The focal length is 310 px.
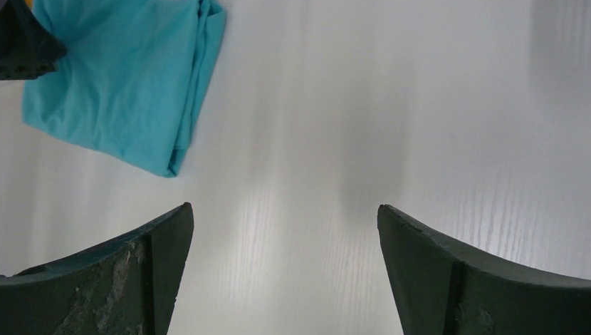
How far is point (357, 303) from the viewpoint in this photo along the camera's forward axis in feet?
0.957

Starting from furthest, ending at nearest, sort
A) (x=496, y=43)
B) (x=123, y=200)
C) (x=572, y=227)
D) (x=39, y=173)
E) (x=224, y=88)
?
(x=39, y=173) → (x=123, y=200) → (x=224, y=88) → (x=496, y=43) → (x=572, y=227)

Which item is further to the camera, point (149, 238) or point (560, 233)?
point (560, 233)

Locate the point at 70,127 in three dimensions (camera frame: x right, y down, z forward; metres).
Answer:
(-0.288, -0.051, 0.388)

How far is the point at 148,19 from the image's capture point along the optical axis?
0.371 m

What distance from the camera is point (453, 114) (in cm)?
27.1

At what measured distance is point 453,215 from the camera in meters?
0.266

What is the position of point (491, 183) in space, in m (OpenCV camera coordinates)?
(0.165, 0.014, 0.258)

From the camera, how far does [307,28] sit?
32.6cm

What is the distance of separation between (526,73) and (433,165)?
10.4 cm

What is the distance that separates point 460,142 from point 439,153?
1.9 centimetres

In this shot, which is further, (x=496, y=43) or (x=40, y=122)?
(x=40, y=122)

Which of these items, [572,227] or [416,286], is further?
[572,227]

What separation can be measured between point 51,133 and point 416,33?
0.450 metres

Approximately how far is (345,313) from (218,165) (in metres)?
0.207

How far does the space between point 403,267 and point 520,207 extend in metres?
0.195

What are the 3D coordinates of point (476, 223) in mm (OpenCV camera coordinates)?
(154, 47, 260)

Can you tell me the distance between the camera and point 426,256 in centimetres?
9.7

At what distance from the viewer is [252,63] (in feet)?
1.143

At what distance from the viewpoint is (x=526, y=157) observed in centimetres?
25.0

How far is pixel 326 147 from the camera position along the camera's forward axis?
0.311 m

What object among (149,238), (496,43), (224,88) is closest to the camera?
(149,238)

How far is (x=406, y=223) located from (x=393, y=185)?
0.177 metres
